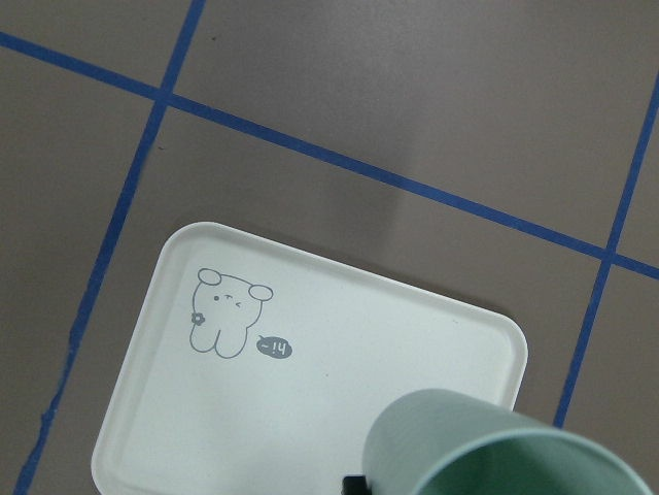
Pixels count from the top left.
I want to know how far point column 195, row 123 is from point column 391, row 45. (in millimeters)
Around 170 mm

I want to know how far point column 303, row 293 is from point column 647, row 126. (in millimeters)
Around 337 mm

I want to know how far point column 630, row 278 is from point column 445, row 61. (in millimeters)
Around 248 mm

